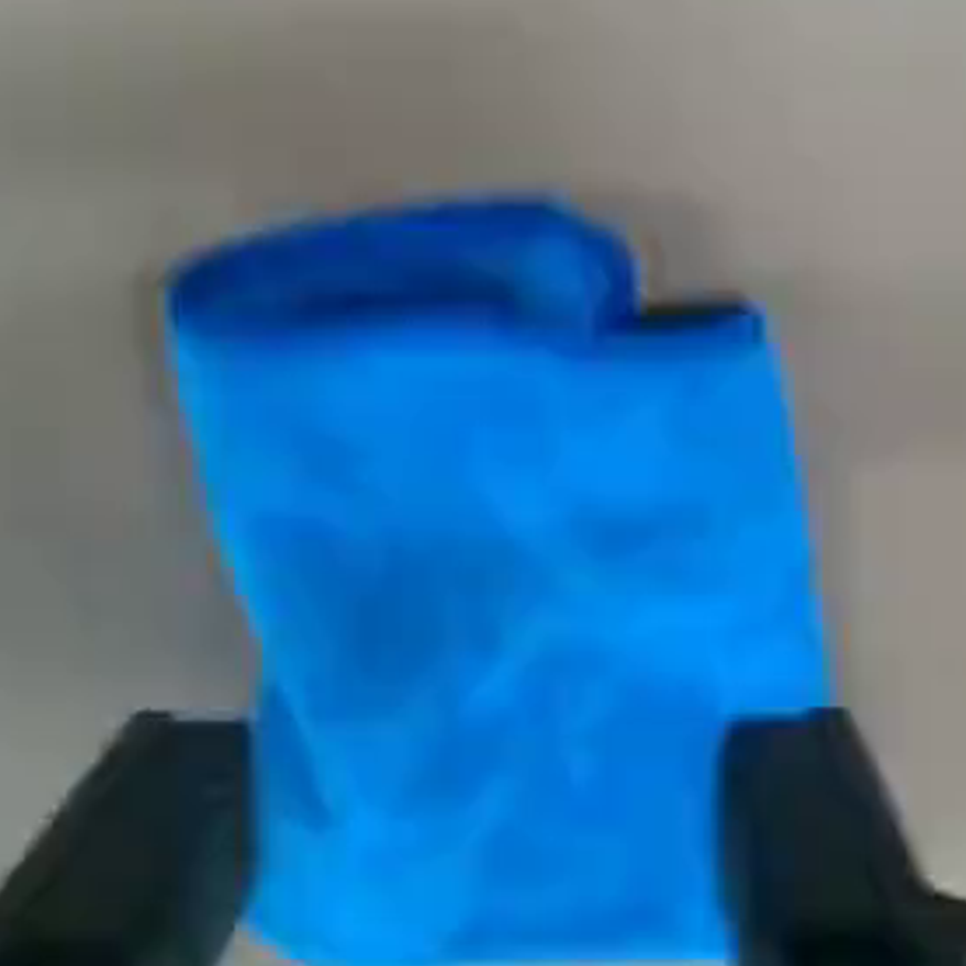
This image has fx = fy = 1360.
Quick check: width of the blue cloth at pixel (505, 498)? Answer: 0.102m.
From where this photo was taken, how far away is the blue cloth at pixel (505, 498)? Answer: 0.240m.
